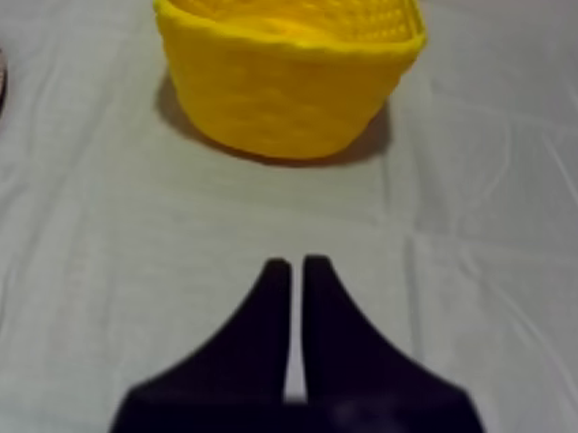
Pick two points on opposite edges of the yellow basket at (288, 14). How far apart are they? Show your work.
Physical size ≈ 16.1 cm
Edge pixels: (155, 10), (408, 66)
Size in the image = sqrt((408 - 155)^2 + (66 - 10)^2) = 259 px
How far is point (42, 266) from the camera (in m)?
0.278
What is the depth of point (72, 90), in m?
0.385
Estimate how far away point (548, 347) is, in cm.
31.7
